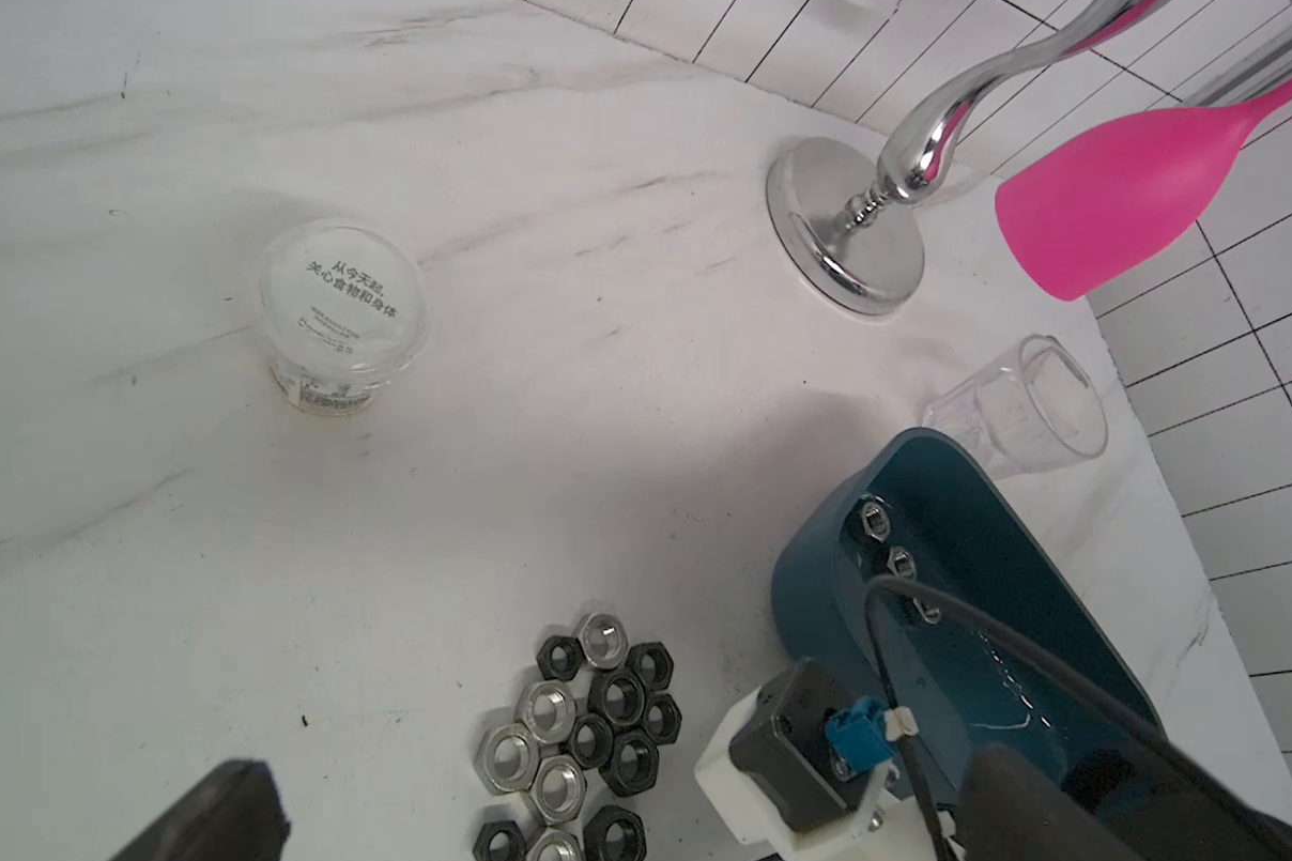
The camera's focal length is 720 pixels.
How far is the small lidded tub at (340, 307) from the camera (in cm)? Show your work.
Physical size ≈ 6.6 cm
Edge pixels: (260, 331), (425, 298)
Apparent size = sqrt((425 - 260)^2 + (331 - 298)^2) = 168 px
Depth = focal length * physical size / apparent size = 720 * 6.6 / 168 = 28.3 cm
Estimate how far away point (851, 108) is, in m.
0.67
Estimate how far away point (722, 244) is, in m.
0.51
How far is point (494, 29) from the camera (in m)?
0.49
